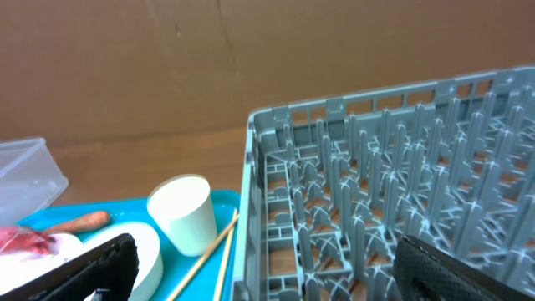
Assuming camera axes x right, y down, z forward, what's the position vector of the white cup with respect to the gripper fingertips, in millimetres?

(-106, 33, 241)

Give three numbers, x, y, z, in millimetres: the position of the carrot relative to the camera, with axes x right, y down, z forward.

(-269, 113, 423)

